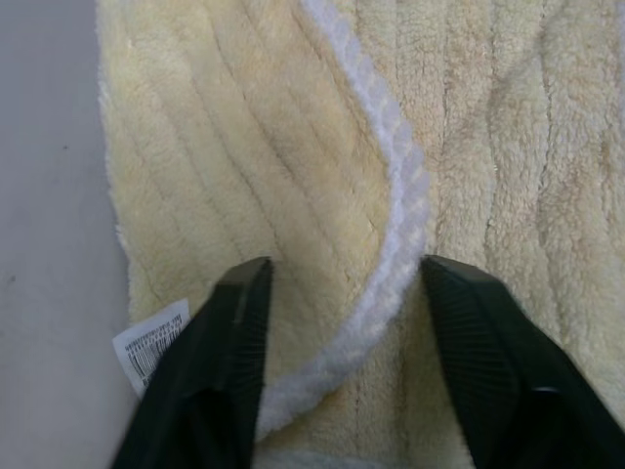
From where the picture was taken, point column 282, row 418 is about 9 cm away.
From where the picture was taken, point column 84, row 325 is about 13 cm away.
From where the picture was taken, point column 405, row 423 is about 9 cm away.
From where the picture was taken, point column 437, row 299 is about 9 cm away.
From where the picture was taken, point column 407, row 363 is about 9 cm away.
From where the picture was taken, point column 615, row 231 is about 9 cm away.
